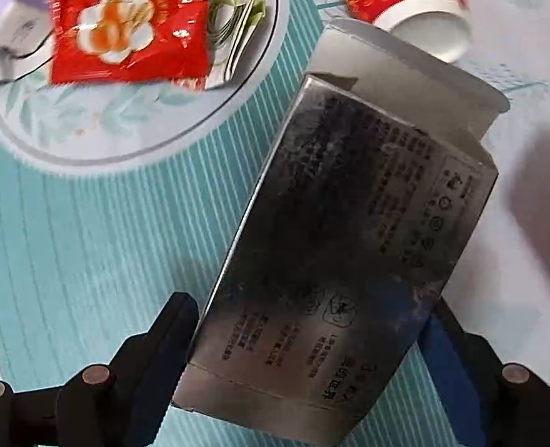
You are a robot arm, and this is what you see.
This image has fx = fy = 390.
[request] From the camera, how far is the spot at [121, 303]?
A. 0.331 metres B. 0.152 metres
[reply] B
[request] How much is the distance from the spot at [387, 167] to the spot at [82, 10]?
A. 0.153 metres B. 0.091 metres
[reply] A
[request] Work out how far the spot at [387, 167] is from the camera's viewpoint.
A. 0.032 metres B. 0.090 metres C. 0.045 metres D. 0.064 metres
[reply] B
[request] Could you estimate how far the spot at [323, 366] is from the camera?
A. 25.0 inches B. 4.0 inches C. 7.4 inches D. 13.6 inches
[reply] B
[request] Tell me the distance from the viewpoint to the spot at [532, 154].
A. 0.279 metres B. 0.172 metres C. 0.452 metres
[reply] B
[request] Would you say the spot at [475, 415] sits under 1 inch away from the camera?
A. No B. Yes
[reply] A
